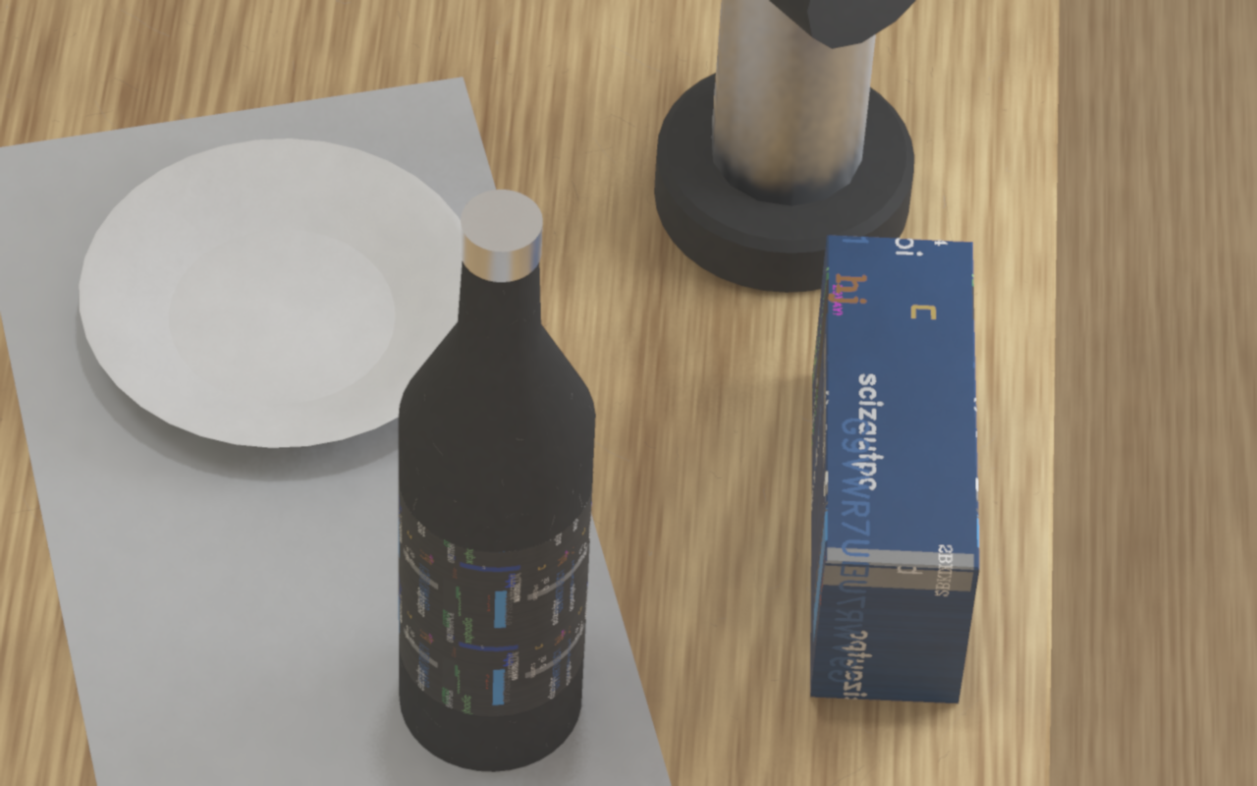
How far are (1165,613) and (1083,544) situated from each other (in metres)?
0.067

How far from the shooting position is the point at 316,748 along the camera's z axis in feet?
6.392

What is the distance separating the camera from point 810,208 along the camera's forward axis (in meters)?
2.097

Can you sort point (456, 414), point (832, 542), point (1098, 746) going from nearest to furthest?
point (456, 414) → point (832, 542) → point (1098, 746)

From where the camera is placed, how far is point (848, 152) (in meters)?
2.088

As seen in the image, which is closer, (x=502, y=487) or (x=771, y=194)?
(x=502, y=487)

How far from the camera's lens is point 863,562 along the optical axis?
74.84 inches

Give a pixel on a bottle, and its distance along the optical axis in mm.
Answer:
[494, 513], 1808 mm

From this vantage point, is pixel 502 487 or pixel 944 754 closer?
pixel 502 487

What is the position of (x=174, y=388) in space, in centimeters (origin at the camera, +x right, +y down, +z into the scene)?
(-19.6, -0.2, 204.9)

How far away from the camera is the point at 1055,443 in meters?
2.861

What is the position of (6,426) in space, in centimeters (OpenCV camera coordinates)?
(-26.8, 1.5, 204.8)

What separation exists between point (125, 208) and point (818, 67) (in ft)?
1.039

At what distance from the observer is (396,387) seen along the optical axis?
2.050 meters

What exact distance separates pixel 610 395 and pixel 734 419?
0.181 feet

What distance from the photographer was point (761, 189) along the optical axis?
209.2cm

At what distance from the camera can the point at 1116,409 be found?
288.0cm

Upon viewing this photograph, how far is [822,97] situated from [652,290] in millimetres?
127
